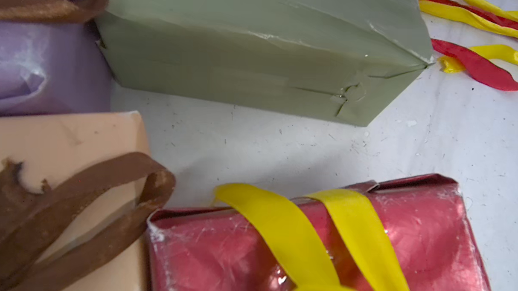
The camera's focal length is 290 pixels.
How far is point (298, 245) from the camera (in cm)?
9.8
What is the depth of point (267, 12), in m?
0.140
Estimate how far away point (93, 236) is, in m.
0.095
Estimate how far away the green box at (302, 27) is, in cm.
15.0
